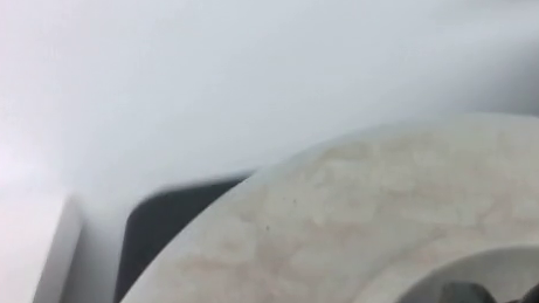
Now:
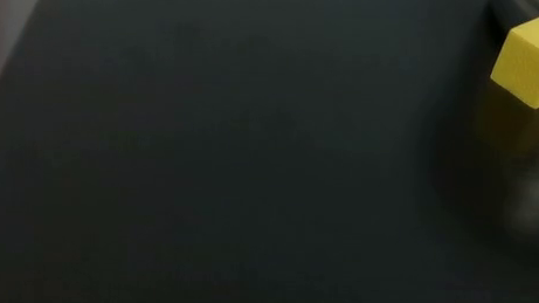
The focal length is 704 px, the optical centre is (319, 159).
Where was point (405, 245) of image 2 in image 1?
out of view
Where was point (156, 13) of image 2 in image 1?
out of view
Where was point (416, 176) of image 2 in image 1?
out of view
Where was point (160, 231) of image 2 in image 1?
out of view
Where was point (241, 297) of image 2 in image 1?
out of view
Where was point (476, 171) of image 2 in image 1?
out of view
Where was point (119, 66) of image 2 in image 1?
out of view
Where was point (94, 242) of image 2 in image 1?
out of view
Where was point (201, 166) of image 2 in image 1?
out of view
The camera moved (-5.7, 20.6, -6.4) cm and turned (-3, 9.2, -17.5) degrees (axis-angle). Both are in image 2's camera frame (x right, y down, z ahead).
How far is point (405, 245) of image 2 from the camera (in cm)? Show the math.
In image 1: out of view, so can't triangulate
Estimated depth ≈ 32.2 cm
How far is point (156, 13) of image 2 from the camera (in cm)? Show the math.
In image 1: out of view, so can't triangulate
Estimated depth ≈ 43.4 cm
